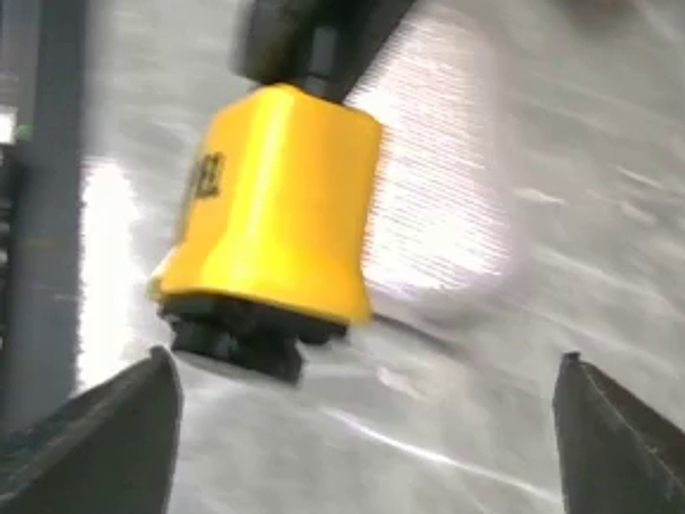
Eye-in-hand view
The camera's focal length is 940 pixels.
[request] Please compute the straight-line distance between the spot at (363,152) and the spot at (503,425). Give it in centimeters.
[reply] 28.4
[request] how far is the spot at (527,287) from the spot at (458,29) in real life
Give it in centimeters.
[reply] 12.7
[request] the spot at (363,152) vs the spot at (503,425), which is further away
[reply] spot at (503,425)
